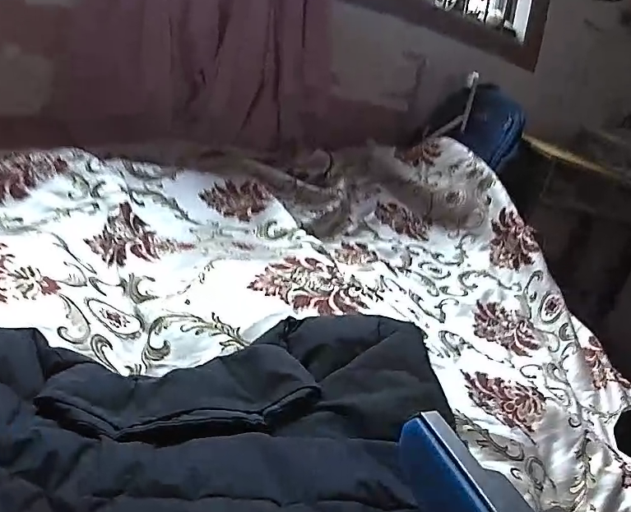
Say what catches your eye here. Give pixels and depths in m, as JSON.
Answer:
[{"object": "dusty pink curtains", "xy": [224, 28], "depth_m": 1.128}, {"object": "black padded jacket", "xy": [191, 488], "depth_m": 0.317}]

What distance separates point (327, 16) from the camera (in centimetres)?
121.6

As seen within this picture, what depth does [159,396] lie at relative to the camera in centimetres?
42.0

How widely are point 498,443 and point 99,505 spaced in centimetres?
41.5

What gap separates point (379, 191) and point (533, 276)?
45.0 cm

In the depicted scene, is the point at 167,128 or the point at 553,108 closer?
the point at 167,128

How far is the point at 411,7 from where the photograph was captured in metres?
1.37

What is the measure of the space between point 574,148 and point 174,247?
1916 millimetres

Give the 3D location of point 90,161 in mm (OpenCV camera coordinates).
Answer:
(-412, -181, 870)

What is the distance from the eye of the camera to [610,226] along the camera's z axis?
2161 millimetres

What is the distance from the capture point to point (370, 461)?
0.38 metres

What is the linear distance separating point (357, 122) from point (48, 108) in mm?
853

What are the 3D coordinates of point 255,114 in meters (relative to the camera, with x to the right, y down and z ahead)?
(-0.142, -0.357, 1.246)

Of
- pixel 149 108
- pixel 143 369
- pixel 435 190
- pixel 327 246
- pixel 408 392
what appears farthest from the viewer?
pixel 435 190

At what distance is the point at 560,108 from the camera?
1.86m

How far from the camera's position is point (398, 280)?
88.6cm

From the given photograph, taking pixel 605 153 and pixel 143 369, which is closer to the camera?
pixel 143 369

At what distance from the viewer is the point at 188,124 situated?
1.19 metres
